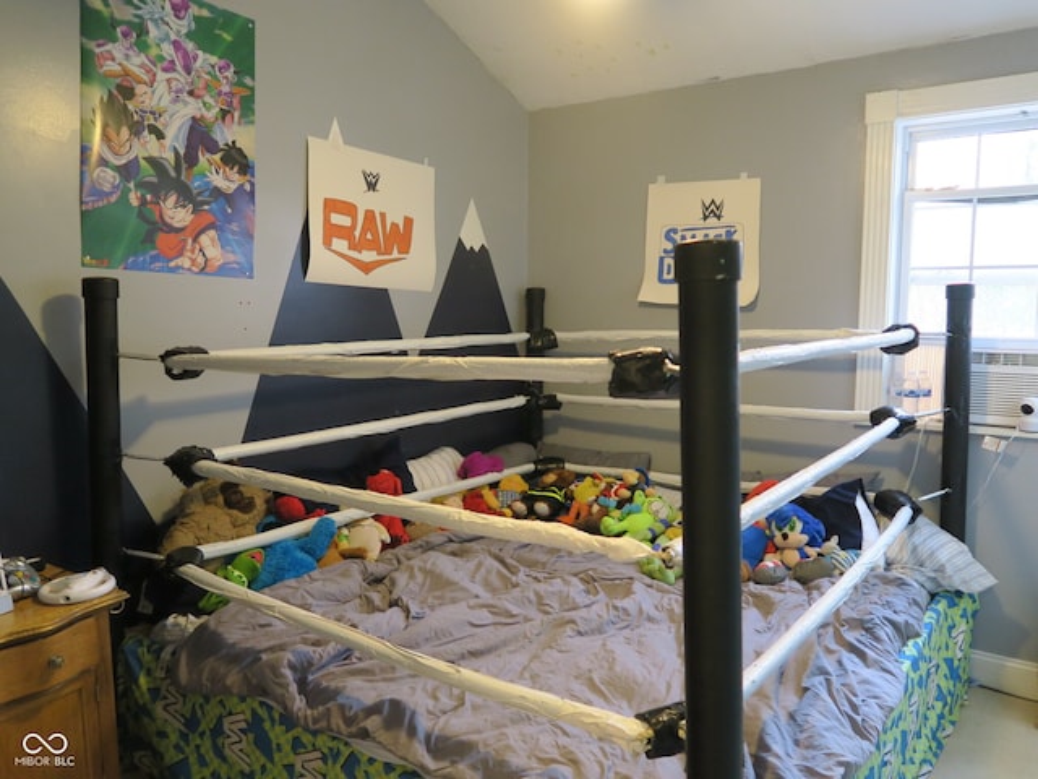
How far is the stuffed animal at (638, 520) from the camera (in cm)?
223.4
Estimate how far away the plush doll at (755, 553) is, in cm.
206.4
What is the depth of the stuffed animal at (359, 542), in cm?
207.4
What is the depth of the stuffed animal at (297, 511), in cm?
207.2
